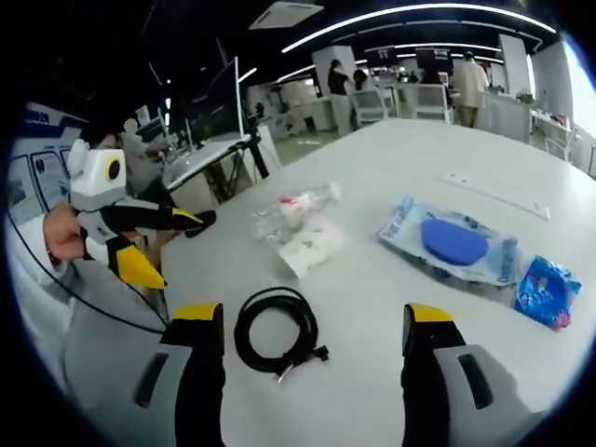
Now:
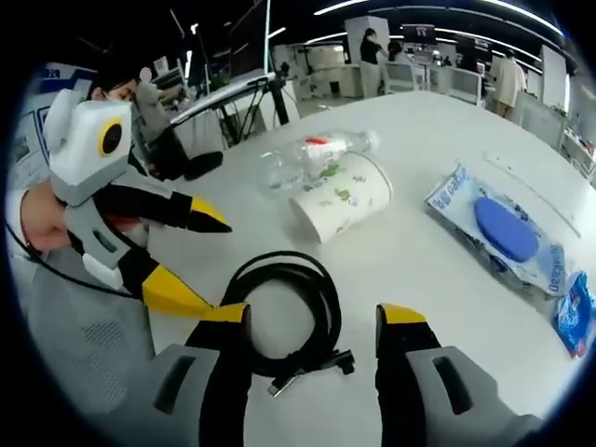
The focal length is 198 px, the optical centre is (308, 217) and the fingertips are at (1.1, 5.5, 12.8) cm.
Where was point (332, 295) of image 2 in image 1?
[308, 311]
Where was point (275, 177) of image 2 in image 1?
[261, 232]
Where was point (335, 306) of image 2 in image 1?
[312, 317]
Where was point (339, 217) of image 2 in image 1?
[307, 260]
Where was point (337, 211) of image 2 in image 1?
[305, 256]
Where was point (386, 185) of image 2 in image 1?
[338, 232]
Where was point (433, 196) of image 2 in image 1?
[383, 229]
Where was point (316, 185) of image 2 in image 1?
[288, 240]
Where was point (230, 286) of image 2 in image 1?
[240, 316]
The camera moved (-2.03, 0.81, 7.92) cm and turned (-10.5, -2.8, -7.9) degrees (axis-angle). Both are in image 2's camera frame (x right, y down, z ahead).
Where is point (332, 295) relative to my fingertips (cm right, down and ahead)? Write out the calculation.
Match in image 1: (308, 311)
Lens distortion: too large to triangulate
Depth ≈ 13.9 cm
Right of the camera ≈ 1.8 cm
Down from the camera ≈ 5.9 cm
From the fingertips = (right, down, depth) − fingertips = (1.8, 5.9, 13.9) − (1.1, 5.5, 12.8) = (0.7, 0.4, 1.1) cm
Between the fingers? maybe
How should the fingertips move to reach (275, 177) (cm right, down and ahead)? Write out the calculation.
Match in image 1: (261, 232)
Lens distortion: too large to triangulate
Depth ≈ 26.5 cm
Right of the camera ≈ -4.6 cm
Down from the camera ≈ -5.5 cm
From the fingertips = (right, down, depth) − fingertips = (-4.6, -5.5, 26.5) − (1.1, 5.5, 12.8) = (-5.7, -11.0, 13.7) cm
Between the fingers? no
